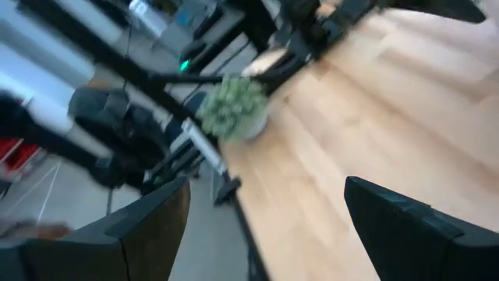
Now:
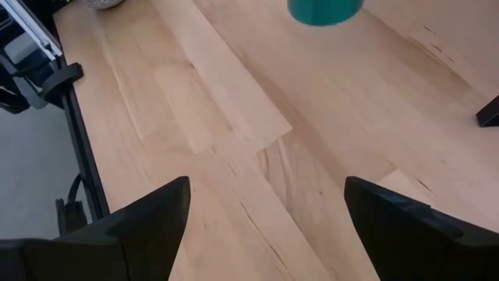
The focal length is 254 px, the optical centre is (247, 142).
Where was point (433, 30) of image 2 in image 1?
out of view
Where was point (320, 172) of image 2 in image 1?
hidden
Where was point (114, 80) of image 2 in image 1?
[263, 190]
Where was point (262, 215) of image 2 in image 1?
out of view
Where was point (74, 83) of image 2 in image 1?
[236, 190]
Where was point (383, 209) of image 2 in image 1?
on the gripper
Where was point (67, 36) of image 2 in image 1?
[228, 158]
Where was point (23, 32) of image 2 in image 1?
[202, 155]
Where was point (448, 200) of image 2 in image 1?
out of view
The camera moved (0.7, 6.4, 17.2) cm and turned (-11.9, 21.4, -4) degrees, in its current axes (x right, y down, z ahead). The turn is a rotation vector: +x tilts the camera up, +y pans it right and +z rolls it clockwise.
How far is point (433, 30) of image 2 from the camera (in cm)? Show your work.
Same point in image 1: out of view, so can't triangulate
Depth ≈ 23.7 cm
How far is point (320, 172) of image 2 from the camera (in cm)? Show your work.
Same point in image 1: hidden, so can't triangulate
Depth ≈ 21.4 cm
